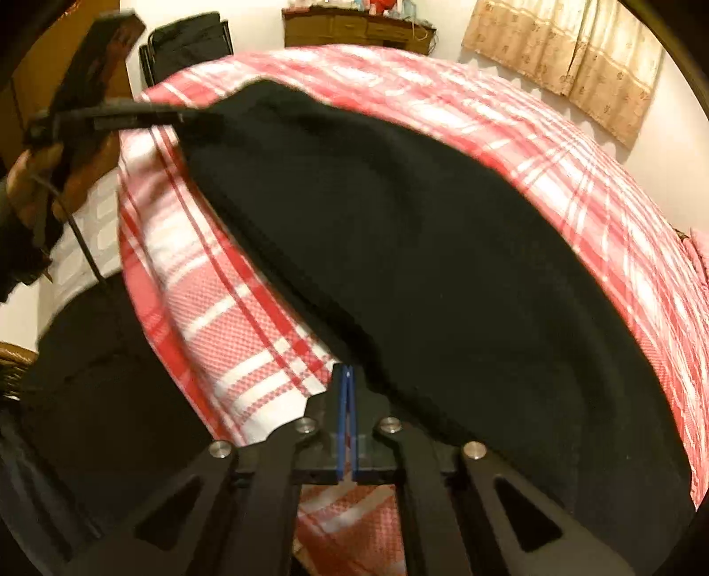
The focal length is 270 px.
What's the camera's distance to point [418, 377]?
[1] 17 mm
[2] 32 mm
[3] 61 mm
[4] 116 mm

[4]

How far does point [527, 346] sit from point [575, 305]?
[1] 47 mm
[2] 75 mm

[1]

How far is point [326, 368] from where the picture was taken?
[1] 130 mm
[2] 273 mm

[1]

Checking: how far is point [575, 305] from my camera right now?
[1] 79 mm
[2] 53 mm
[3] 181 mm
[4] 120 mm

[4]

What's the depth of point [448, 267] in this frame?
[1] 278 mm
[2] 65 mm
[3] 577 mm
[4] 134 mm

[4]

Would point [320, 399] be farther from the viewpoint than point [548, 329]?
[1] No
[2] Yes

[1]

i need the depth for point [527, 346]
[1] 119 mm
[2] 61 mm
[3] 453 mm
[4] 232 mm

[1]

